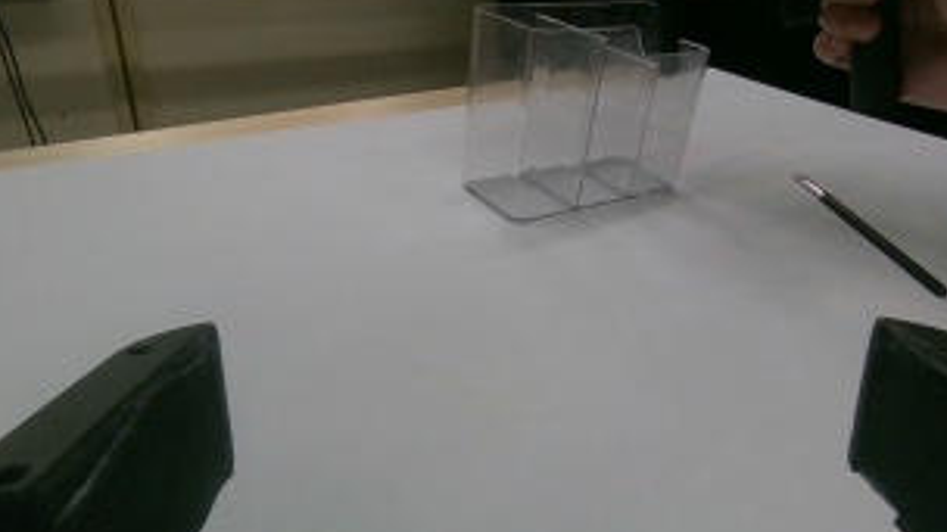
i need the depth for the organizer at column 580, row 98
342 mm
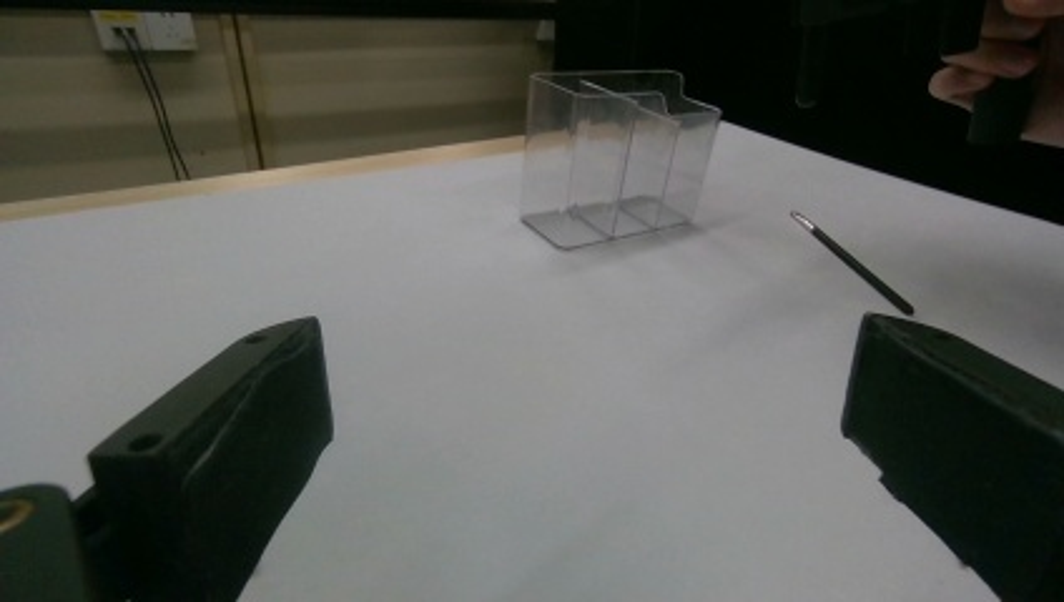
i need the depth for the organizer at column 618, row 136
335 mm
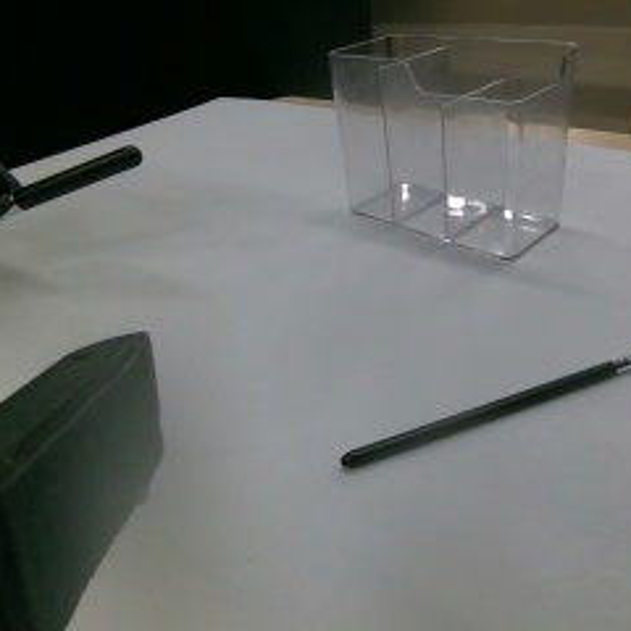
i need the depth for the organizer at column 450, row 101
282 mm
